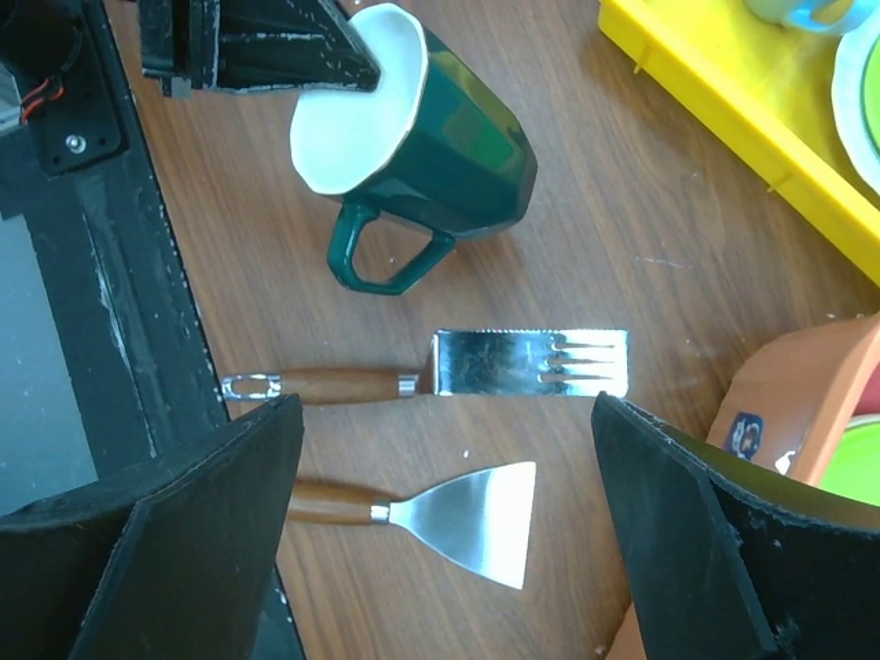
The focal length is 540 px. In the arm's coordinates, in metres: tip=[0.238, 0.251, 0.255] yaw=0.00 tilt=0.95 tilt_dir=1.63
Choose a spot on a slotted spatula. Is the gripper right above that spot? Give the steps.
Slotted spatula: pixel (517, 363)
Spot straight below the gripper: (477, 387)
Gap right in the image: about 0.029 m
Gap up in the image: about 0.017 m
Image right, in the arm's axes = (cos(yaw), sin(yaw)) = (cos(0.00), sin(0.00)) = (1.000, 0.000)
Image up, in the arm's axes = (-sin(yaw), cos(yaw)) = (0.000, 1.000)
Move = gap right * image right + gap up * image up = 0.029 * (1.000, 0.000) + 0.017 * (0.000, 1.000) = (0.029, 0.017) m
Target = tip + move = (0.238, 0.251) + (0.029, 0.017) = (0.267, 0.268) m
Distance to move = sqrt(0.029^2 + 0.017^2) = 0.034 m
Lined up (within 0.02 m)? 0.034 >= 0.02, so no
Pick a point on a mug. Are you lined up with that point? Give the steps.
Mug: pixel (426, 150)
Spot straight below the gripper: (477, 387)
Gap right in the image: about -0.013 m
Gap up in the image: about 0.098 m
Image right, in the arm's axes = (cos(yaw), sin(yaw)) = (cos(0.00), sin(0.00)) = (1.000, 0.000)
Image up, in the arm's axes = (-sin(yaw), cos(yaw)) = (0.000, 1.000)
Move = gap right * image right + gap up * image up = -0.013 * (1.000, 0.000) + 0.098 * (0.000, 1.000) = (-0.013, 0.098) m
Target = tip + move = (0.238, 0.251) + (-0.013, 0.098) = (0.225, 0.349) m
Distance to move = sqrt((-0.013)^2 + 0.098^2) = 0.099 m
Lined up (within 0.02 m)? 0.099 >= 0.02, so no
